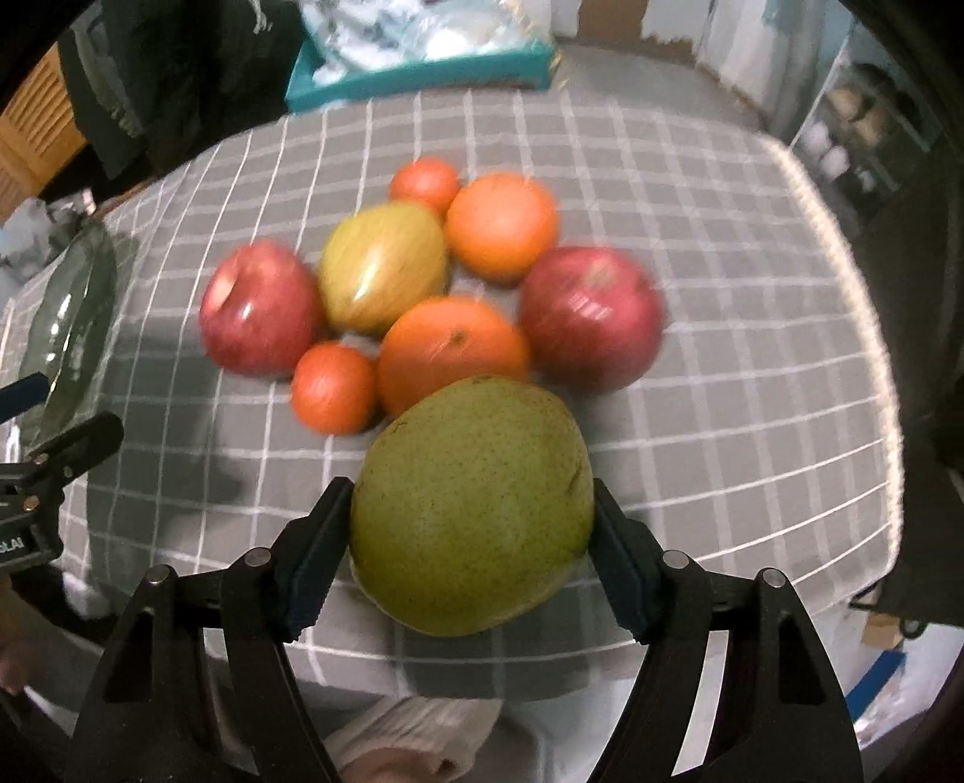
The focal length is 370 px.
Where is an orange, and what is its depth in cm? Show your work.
Location: (446, 341)
Opposite edges: (376, 367), (517, 328)
Span in pixels = sqrt((517 - 376)^2 + (367 - 328)^2) = 146 px
Real span: about 6.0 cm
Depth = focal length * real span / span in pixels = 370 * 6.0 / 146 = 15.2 cm
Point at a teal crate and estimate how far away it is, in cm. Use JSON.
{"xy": [453, 69], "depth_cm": 33.1}
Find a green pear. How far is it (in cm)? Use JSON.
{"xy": [473, 499], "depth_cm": 8.0}
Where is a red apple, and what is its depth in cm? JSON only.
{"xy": [590, 308], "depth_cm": 14.1}
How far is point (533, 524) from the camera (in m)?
0.080
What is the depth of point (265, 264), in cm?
14.6
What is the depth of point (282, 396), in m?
0.192
